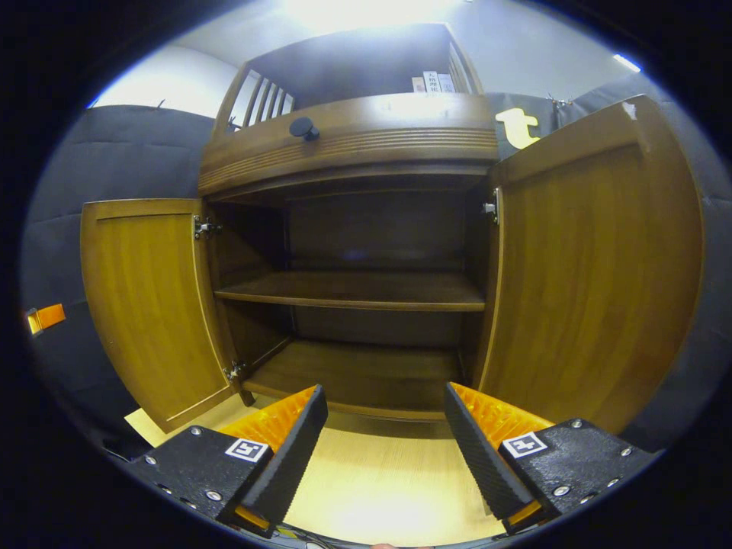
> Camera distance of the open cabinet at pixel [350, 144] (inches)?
12.4
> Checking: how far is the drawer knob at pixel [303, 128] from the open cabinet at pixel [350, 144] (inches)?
3.0
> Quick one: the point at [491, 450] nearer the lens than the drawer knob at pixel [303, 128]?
Yes.
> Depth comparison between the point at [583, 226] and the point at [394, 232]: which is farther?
point at [394, 232]
